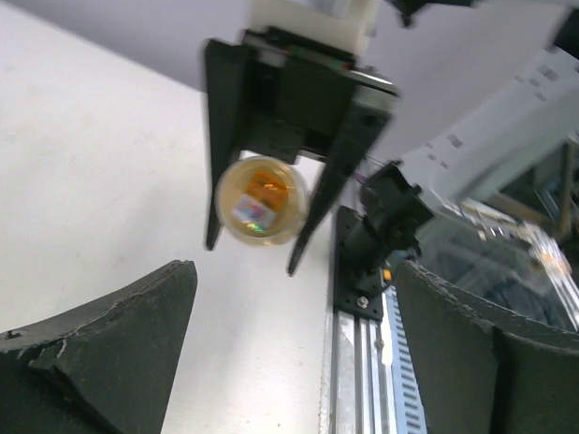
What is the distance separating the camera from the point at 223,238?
1.479 ft

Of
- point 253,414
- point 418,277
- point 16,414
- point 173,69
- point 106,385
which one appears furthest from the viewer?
point 173,69

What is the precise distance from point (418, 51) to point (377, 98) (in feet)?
1.75

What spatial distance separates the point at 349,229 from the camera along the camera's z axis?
55.8cm

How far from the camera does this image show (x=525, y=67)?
374mm

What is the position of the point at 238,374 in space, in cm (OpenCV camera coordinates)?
(-4.8, 14.8, 34.2)

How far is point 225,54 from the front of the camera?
177 millimetres

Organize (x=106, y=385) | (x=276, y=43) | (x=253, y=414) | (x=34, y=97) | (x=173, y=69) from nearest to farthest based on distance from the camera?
(x=106, y=385) → (x=276, y=43) → (x=253, y=414) → (x=34, y=97) → (x=173, y=69)

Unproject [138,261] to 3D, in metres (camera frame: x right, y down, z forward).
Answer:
(-0.157, 0.047, 0.382)

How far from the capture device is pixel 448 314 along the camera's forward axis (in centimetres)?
9.4

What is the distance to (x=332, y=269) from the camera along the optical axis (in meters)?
0.49

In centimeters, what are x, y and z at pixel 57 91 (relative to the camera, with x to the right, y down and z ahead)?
(-32.3, -17.5, 51.1)

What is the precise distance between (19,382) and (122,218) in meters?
0.39

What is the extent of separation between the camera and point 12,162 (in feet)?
1.32

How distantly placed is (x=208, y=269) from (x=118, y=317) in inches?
13.00

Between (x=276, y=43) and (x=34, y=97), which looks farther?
(x=34, y=97)

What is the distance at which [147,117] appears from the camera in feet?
1.82

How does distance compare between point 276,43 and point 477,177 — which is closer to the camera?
point 276,43

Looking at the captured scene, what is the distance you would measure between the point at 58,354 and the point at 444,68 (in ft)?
2.34

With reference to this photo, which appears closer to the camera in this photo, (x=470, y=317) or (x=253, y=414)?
(x=470, y=317)

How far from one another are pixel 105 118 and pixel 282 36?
0.42 m

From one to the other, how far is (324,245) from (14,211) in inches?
14.19

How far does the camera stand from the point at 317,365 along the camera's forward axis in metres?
0.38
